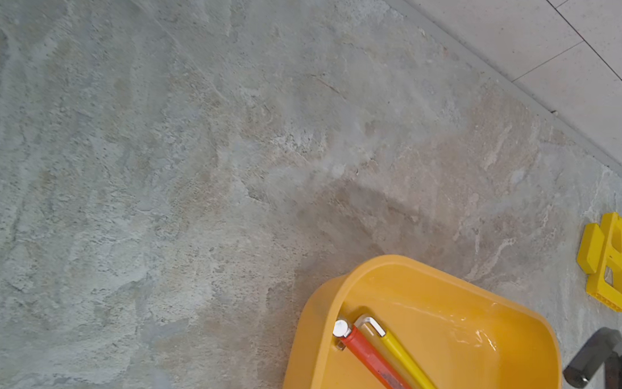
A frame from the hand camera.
Is it the case that point 121,268 is closer to the camera than point 361,304?
Yep.
Is it the case that point 547,153 is closer to the camera than point 144,367?
Nope.
Tell me how far into the scene point 182,256 sits, measured from the camera. Use cm.
24.0
Where along the depth axis is point 116,95, counting from the camera in cm?
24.4
